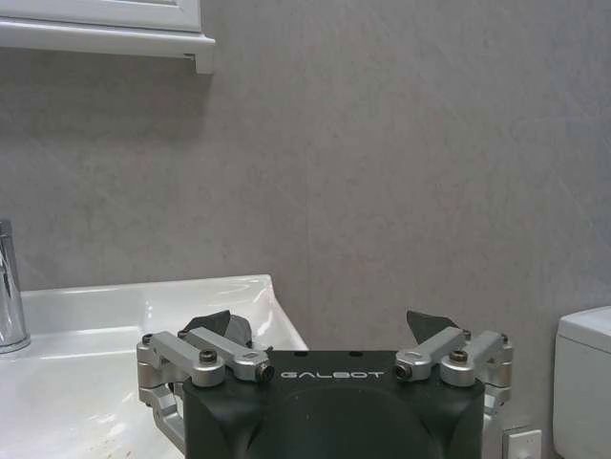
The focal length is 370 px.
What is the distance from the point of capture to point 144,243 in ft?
2.137

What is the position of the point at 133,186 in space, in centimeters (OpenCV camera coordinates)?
(-29.0, -8.0, 63.9)

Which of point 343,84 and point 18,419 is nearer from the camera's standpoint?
point 18,419

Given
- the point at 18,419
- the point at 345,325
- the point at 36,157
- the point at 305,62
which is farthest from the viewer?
the point at 345,325

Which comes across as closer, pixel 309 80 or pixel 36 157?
pixel 36 157

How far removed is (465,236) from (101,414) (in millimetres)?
743

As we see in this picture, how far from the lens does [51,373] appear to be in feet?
1.687

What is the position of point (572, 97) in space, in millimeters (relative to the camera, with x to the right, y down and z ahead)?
(626, -314, 850)

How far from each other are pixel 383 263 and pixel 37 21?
0.684m

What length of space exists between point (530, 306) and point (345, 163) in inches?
22.10

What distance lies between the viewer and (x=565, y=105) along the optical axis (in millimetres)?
847

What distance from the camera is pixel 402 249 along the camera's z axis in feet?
2.544

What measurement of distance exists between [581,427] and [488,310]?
12.66 inches

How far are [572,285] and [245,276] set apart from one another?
0.784 m

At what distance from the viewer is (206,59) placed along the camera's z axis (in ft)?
1.954

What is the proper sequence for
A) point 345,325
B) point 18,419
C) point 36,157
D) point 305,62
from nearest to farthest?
point 18,419
point 36,157
point 305,62
point 345,325

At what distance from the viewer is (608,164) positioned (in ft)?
2.918

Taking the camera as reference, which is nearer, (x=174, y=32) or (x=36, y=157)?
(x=174, y=32)

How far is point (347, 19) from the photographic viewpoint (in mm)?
708

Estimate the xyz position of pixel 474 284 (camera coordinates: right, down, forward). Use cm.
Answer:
(38.6, 11.5, 82.4)

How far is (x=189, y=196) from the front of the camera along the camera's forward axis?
0.664 m

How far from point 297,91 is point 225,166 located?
0.196m

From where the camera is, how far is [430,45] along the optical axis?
0.754 m
